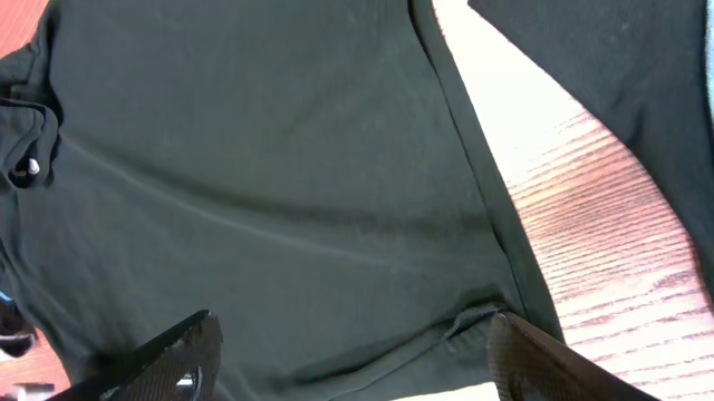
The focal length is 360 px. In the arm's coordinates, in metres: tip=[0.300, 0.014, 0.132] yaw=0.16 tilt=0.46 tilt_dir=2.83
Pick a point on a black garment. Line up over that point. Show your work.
Black garment: pixel (266, 188)
Where the gripper would land: (449, 208)
Offset right in the image: about -0.140 m
Offset up in the image: about 0.000 m
Image right, in the arm's axes = (cos(yaw), sin(yaw)) = (cos(0.16), sin(0.16)) = (0.987, 0.159)
Image up, in the arm's axes = (-sin(yaw), cos(yaw)) = (-0.159, 0.987)
Move = offset right * image right + offset up * image up = -0.140 * (0.987, 0.159) + 0.000 * (-0.159, 0.987) = (-0.138, -0.022) m
New position = tip + move = (0.300, 0.014) + (-0.138, -0.022) = (0.162, -0.008) m
Length of the move = sqrt((-0.138)^2 + (-0.022)^2) = 0.140 m
Lined up to begin with (within 0.02 m)? 0.140 >= 0.02, so no
